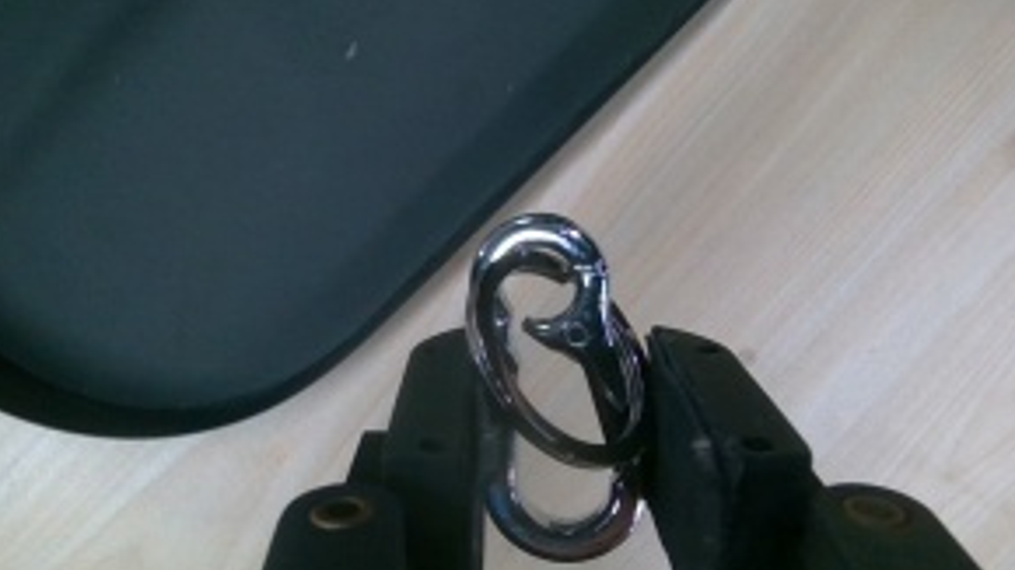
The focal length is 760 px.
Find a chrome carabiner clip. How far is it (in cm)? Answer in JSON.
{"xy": [540, 246], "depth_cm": 9.3}
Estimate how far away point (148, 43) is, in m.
0.208
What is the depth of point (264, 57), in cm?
21.1
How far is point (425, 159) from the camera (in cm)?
22.0
